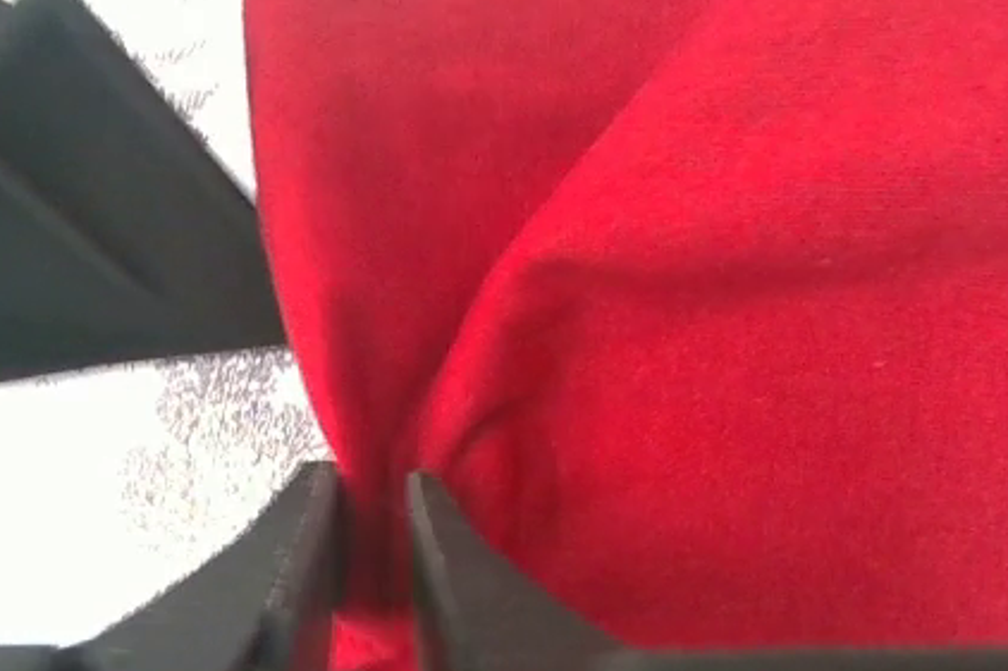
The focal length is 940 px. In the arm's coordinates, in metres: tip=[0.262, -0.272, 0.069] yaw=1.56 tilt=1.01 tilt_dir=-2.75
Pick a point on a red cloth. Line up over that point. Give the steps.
Red cloth: pixel (710, 125)
Spot straight below the gripper: (371, 484)
Error right in the image ≈ 0.048 m
Error up in the image ≈ 0.056 m
Image right, in the arm's axes = (cos(yaw), sin(yaw)) = (cos(1.56), sin(1.56)) = (0.011, 1.000)
Image up, in the arm's axes = (-sin(yaw), cos(yaw)) = (-1.000, 0.011)
Move = error right × image right + error up × image up = 0.048 × (0.011, 1.000) + 0.056 × (-1.000, 0.011) = (-0.055, 0.049) m
Target = tip + move = (0.262, -0.272) + (-0.055, 0.049) = (0.207, -0.223) m
Length of the move = √((-0.055)² + 0.049²) = 0.074 m
Already lined up (within 0.02 m)? 0.074 ≥ 0.02, so no
